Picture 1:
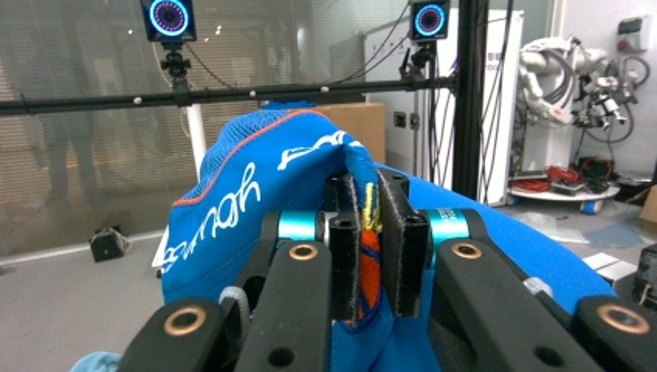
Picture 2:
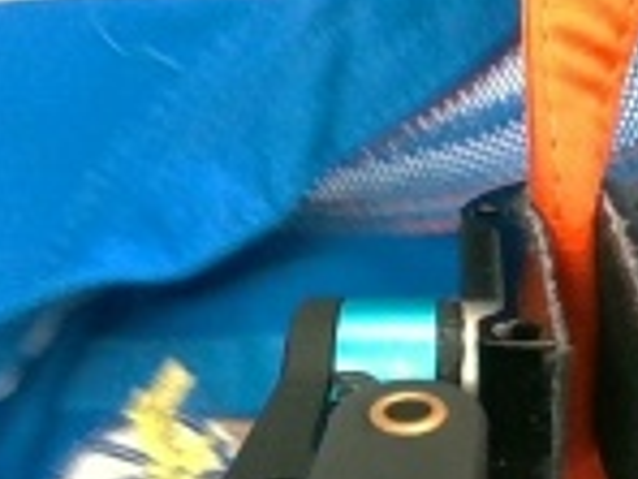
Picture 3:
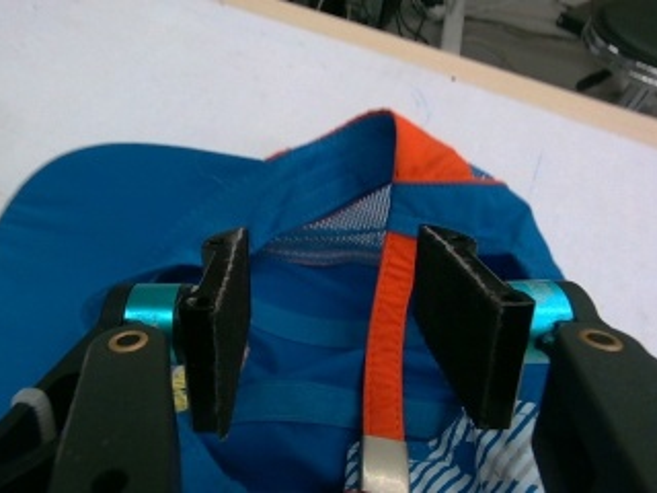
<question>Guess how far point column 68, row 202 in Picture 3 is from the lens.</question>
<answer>That's 0.6 feet.</answer>
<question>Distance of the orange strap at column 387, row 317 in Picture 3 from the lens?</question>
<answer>It's roughly 0.6 feet from the lens.</answer>
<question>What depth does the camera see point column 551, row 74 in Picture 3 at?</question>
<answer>Depth: 5.2 feet.</answer>
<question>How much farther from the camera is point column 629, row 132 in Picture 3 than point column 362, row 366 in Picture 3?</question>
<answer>by 0.5 feet</answer>
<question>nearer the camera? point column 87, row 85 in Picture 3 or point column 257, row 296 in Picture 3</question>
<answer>Point column 257, row 296 in Picture 3 is closer to the camera.</answer>
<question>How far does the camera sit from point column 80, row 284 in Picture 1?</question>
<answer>Estimated at 6.0 feet.</answer>
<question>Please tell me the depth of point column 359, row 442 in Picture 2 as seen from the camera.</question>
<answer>That's 0.2 feet.</answer>
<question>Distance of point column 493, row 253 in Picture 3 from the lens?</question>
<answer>0.5 feet.</answer>
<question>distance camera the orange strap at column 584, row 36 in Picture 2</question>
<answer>About 0.4 feet.</answer>
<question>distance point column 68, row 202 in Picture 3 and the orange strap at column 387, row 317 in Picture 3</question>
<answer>Straight line: 0.5 feet.</answer>
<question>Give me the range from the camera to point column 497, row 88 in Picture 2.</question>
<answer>It's roughly 0.5 feet from the lens.</answer>
